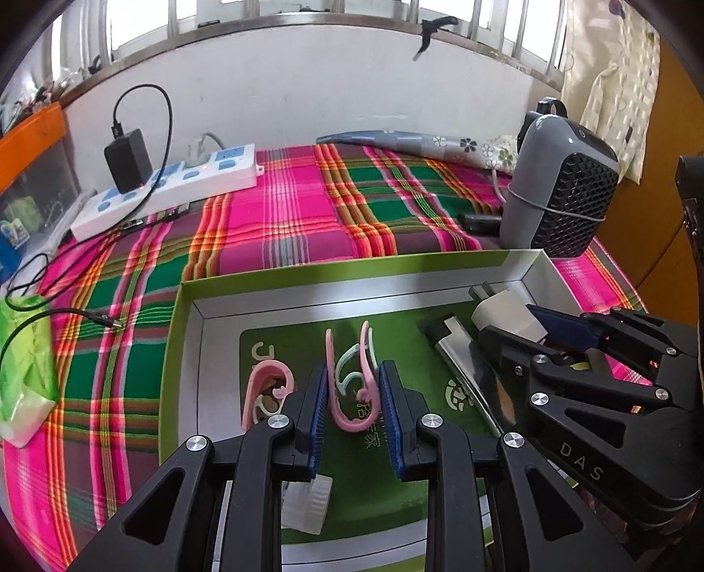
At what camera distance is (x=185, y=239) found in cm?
19.7

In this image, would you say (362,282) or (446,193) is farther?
(446,193)

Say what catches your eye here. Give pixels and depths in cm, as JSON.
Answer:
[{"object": "green box", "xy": [307, 274], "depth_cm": 13.9}, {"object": "pink clip", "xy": [355, 424], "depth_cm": 10.7}]

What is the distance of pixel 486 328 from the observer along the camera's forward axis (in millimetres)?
133

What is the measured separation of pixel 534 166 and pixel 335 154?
241 mm

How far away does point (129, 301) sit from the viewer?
157 millimetres

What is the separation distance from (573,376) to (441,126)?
555 mm

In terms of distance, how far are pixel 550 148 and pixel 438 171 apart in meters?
0.18

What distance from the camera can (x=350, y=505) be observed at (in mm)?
97

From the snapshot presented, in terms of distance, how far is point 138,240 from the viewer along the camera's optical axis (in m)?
0.20

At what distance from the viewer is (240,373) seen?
132mm

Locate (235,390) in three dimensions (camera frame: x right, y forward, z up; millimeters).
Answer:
(-60, 127, -47)

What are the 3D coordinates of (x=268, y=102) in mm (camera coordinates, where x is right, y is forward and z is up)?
(-137, 352, 329)

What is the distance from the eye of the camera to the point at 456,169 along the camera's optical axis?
12.18 inches

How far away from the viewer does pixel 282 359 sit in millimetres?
139

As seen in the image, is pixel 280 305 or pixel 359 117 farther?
pixel 359 117

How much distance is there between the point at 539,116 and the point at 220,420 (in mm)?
285

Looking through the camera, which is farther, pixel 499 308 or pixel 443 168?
pixel 443 168
